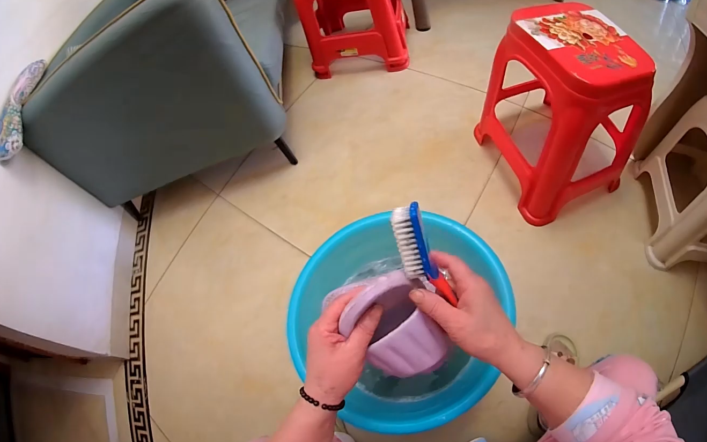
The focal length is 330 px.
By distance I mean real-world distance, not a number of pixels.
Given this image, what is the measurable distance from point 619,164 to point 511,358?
80.2 cm

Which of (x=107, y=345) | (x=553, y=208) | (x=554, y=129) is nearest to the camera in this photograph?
(x=554, y=129)

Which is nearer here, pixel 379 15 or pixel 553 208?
pixel 553 208

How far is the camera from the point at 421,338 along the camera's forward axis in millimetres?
321

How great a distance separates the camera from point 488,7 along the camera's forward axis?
137.6 centimetres

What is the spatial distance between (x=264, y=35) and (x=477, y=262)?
2.737 ft

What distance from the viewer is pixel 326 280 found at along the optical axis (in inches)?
21.47

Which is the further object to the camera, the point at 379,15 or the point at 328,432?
the point at 379,15

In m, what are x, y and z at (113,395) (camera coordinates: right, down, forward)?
(-0.940, 0.681, 0.905)

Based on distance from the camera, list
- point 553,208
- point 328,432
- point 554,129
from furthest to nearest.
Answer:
1. point 553,208
2. point 554,129
3. point 328,432

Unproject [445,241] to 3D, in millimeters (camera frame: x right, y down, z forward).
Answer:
(147, 33, 515)

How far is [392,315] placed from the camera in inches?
13.80

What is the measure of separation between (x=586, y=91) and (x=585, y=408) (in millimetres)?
532

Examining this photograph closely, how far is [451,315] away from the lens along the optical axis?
29.6 centimetres

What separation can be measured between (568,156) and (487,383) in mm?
501

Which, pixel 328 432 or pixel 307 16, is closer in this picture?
pixel 328 432

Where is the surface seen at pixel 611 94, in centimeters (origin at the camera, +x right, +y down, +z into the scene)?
(49.7, -24.5, 45.9)

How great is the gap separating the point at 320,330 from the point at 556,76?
60.9 centimetres

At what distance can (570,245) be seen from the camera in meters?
0.760

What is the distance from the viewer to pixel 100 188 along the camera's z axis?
92.6 centimetres

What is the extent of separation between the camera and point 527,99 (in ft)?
3.258

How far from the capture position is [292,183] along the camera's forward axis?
105.9 cm

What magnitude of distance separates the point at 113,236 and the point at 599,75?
5.082 feet
